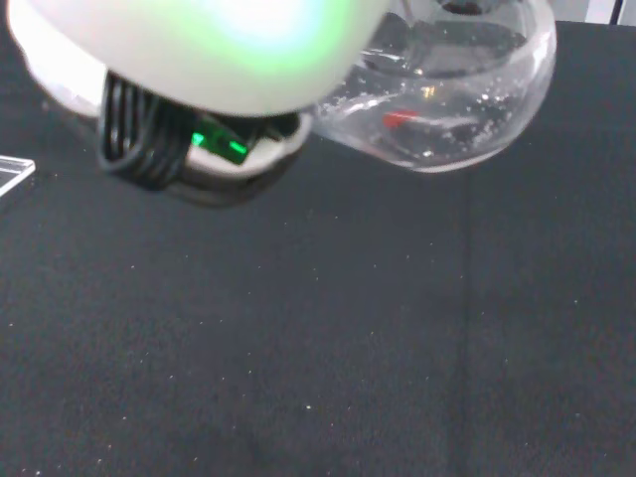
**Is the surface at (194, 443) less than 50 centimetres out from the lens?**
Yes

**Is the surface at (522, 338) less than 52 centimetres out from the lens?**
Yes

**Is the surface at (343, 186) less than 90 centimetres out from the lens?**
Yes

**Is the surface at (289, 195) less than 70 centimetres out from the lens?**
Yes

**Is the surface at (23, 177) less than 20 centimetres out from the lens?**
No

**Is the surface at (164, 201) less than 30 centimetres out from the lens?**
No

